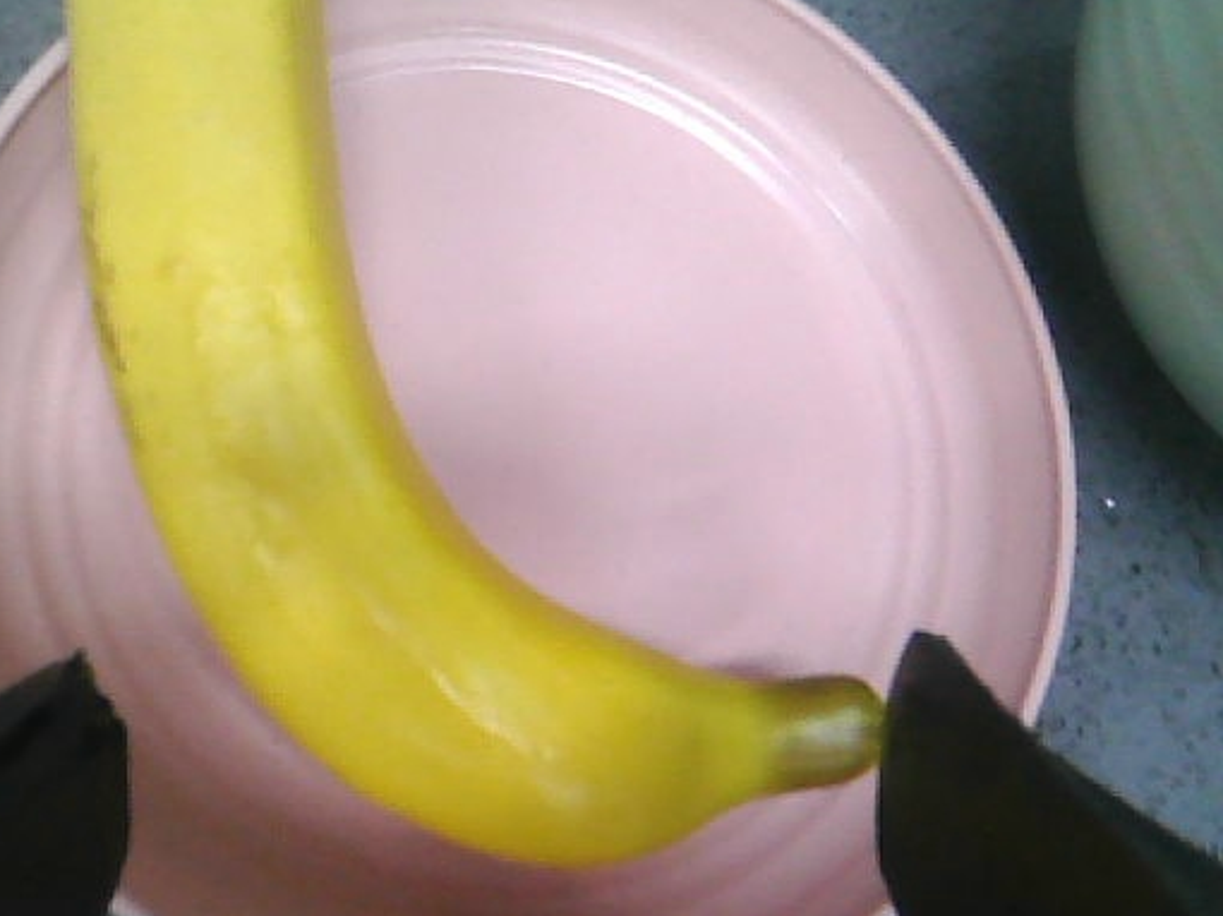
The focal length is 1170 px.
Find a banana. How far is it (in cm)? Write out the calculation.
Pixel: (322, 533)
Edges: (72, 67), (679, 838)
Apparent size = sqrt((679 - 72)^2 + (838 - 67)^2) = 981 px
Real size ≈ 13.9 cm
Depth = focal length * real size / apparent size = 1170 * 13.9 / 981 = 16.6 cm
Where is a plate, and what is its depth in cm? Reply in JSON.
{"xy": [732, 339], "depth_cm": 22.7}
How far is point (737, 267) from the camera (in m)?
0.230
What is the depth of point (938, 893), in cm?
10.0
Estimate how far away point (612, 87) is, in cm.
22.9
